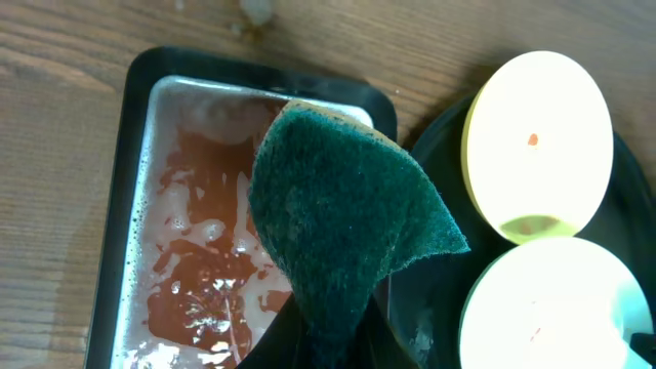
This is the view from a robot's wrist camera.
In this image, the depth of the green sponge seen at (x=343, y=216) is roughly 0.072m.
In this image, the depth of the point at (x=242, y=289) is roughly 0.242m.
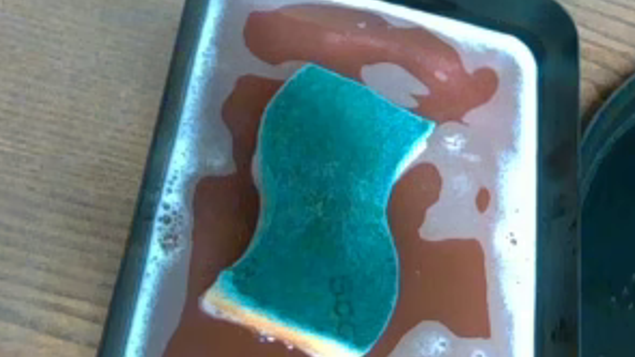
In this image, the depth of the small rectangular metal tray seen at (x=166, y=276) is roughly 0.288m.
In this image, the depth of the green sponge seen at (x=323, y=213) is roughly 0.288m.
